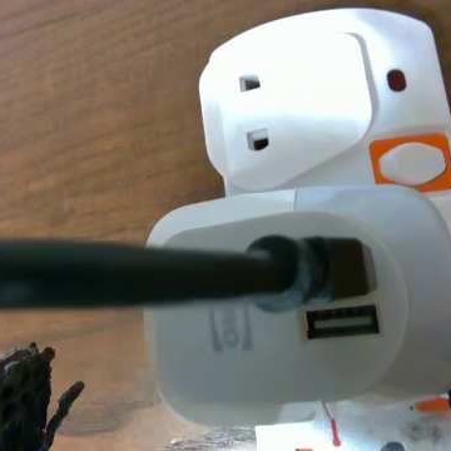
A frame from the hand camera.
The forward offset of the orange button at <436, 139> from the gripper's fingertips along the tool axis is 0.036 metres.
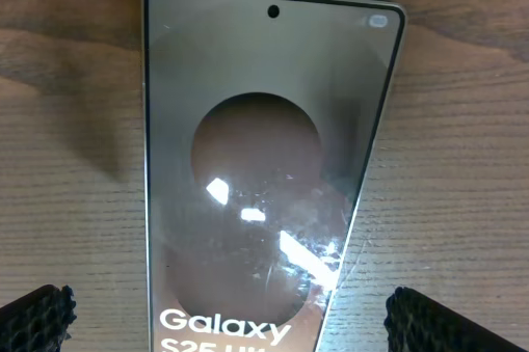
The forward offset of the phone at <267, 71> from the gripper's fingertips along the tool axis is 0.038 metres.
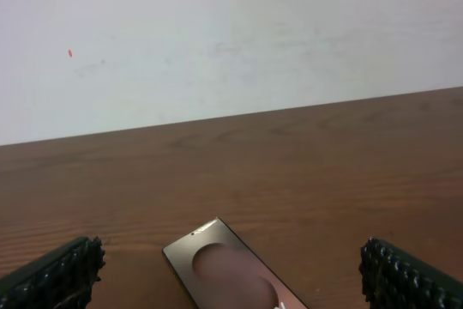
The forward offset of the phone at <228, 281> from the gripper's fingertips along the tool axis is 0.116 metres.
